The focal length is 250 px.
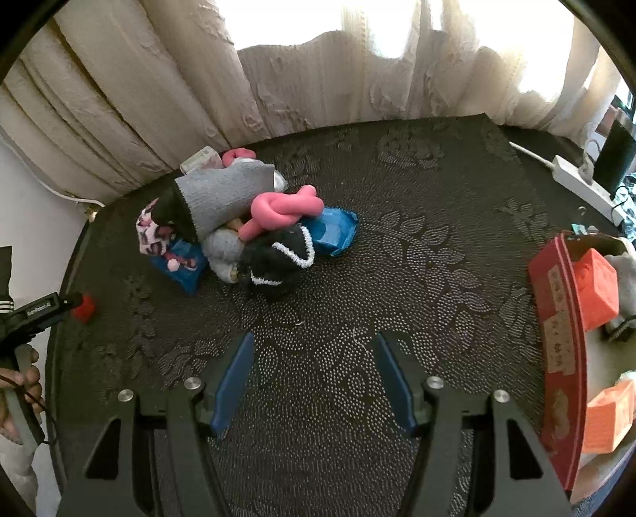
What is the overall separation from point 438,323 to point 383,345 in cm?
10.2

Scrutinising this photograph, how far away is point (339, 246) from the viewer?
8.10 inches

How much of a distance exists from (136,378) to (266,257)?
0.673ft

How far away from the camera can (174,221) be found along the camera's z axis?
0.579 ft

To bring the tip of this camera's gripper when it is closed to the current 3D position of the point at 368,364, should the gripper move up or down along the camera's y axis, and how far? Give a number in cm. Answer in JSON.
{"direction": "down", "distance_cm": 3.4}

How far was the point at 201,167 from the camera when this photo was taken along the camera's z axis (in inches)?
10.74

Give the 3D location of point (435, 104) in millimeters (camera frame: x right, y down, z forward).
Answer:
(191, -260, 279)

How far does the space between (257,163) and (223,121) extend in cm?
17.6

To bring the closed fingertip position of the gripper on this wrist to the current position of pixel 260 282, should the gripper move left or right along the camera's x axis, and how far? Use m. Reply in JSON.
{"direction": "left", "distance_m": 0.040}

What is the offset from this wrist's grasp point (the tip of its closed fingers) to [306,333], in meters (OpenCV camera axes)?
(-0.007, 0.013, 0.063)

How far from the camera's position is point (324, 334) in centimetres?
18.9

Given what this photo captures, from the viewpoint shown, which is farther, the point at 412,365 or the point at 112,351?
the point at 112,351

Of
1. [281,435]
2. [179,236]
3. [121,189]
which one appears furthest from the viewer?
[121,189]

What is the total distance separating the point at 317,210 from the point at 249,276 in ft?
0.247

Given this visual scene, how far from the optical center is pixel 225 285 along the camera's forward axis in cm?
22.8

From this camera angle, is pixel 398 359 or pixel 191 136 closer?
pixel 398 359

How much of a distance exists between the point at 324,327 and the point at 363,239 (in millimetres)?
89

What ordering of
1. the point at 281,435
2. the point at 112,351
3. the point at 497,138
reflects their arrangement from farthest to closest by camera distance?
the point at 497,138
the point at 112,351
the point at 281,435

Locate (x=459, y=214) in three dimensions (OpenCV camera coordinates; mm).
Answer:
(150, -59, 214)

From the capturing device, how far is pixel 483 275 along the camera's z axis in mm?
181

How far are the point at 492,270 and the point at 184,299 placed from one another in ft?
1.004

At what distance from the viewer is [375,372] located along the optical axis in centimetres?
16.8

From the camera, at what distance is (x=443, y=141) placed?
0.263 metres

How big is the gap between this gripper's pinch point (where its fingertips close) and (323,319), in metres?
0.066

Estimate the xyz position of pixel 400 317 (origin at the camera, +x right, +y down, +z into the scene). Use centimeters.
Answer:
(6.9, 3.7, 18.3)

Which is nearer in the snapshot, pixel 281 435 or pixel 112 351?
pixel 281 435

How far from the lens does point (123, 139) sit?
0.841 feet
